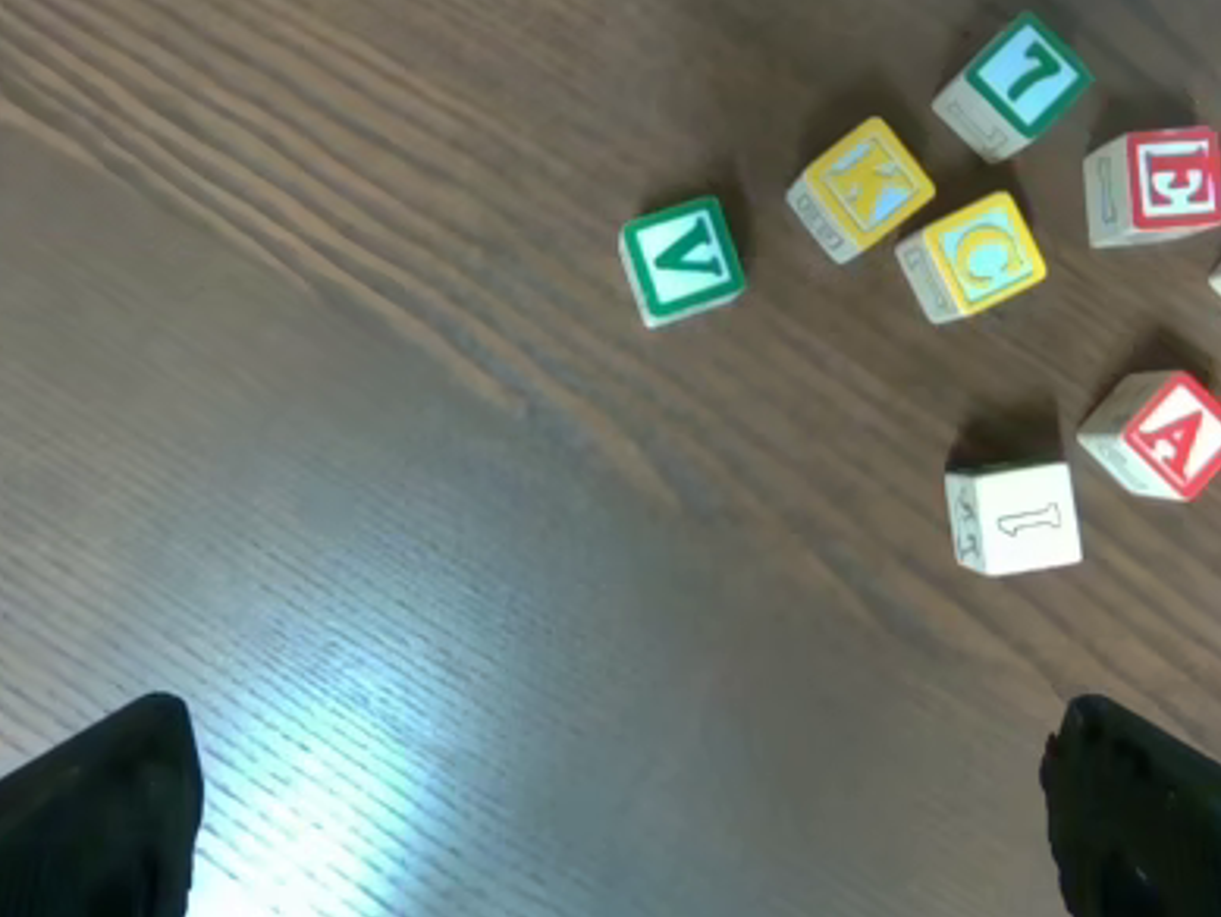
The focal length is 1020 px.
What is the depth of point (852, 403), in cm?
33.4
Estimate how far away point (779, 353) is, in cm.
33.4
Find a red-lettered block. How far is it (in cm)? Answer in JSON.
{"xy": [1159, 431], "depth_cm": 30.6}
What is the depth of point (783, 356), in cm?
33.4
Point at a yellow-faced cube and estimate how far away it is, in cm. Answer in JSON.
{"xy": [861, 189], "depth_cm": 30.6}
